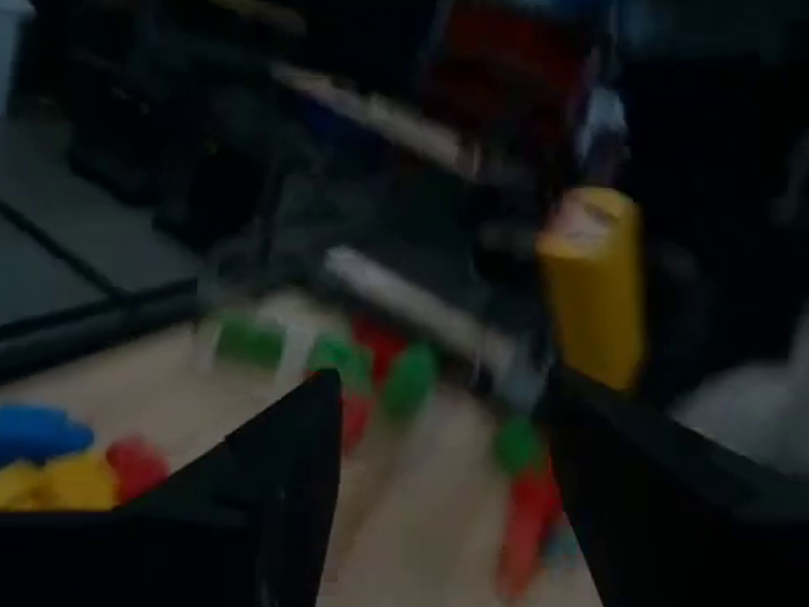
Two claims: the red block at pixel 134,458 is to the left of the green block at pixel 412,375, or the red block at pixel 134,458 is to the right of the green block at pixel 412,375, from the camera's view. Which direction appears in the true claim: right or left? Left.
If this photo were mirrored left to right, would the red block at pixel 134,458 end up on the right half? Yes.
